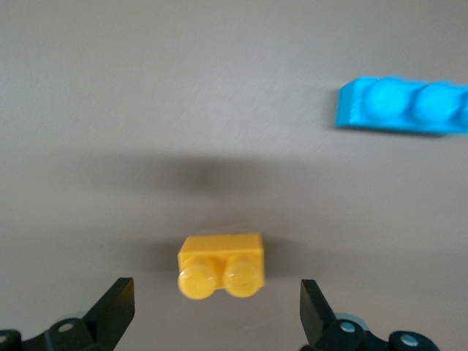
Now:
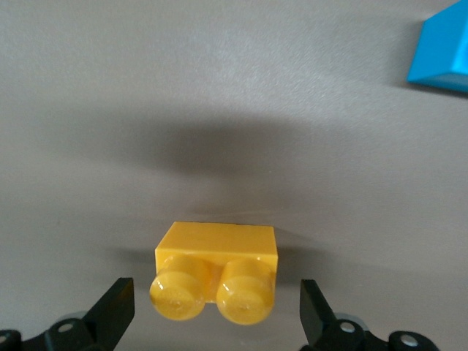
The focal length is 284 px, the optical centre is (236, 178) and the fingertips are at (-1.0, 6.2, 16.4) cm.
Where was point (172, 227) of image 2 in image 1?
[187, 239]
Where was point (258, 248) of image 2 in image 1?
[249, 246]
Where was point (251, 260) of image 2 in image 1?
[245, 253]
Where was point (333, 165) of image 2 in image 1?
[295, 185]
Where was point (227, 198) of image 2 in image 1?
[225, 215]
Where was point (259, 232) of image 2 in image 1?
[250, 238]
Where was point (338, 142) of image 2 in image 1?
[296, 169]
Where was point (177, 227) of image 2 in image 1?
[191, 239]
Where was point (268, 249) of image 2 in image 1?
[256, 246]
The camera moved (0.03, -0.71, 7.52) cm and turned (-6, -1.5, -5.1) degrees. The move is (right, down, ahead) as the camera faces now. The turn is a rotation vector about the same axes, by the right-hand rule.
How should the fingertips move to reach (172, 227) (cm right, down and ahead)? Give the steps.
Match in image 1: (187, 239)
Lens distortion: small
With the camera's turn undone = (187, 239) rotated by (6, 1.5, 5.1) degrees = (192, 204)
Parallax in y = 204 - 227 = -23 px
Pixels from centre = 204 - 178 = 26 px
Depth = (focal length · move down - pixels from centre · move ahead) / parallax = (284 · (-0.71) - 26 · 7.52) / (-23) = (-201.64 - 195.52) / (-23) = -397.16 / (-23) = 17.3 cm
Right of the camera = (x - centre x) · depth / focal length = (172 - 236) · 17.3 / 284 = -3.9 cm
Down from the camera = (y - centre y) · depth / focal length = (227 - 178) · 17.3 / 284 = 3.0 cm
Offset = (right, down, depth) - fingertips = (-3.9, 3.0, 17.3) - (-1.0, 6.2, 16.4) = (-2.9, -3.2, 0.9) cm
Between the fingers? no
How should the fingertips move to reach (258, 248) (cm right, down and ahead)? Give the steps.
Match in image 1: (249, 246)
Lens distortion: small
With the camera's turn undone = (249, 246) rotated by (6, 1.5, 5.1) degrees = (251, 217)
Parallax in y = 217 - 248 = -31 px
Pixels from centre = 217 - 178 = 39 px
Depth = (focal length · move down - pixels from centre · move ahead) / parallax = (284 · (-0.71) - 39 · 7.52) / (-31) = (-201.64 - 293.28) / (-31) = -494.92 / (-31) = 16.0 cm
Right of the camera = (x - centre x) · depth / focal length = (258 - 236) · 16.0 / 284 = 1.2 cm
Down from the camera = (y - centre y) · depth / focal length = (248 - 178) · 16.0 / 284 = 3.9 cm
Offset = (right, down, depth) - fingertips = (1.2, 3.9, 16.0) - (-1.0, 6.2, 16.4) = (2.2, -2.3, -0.4) cm
Between the fingers? no
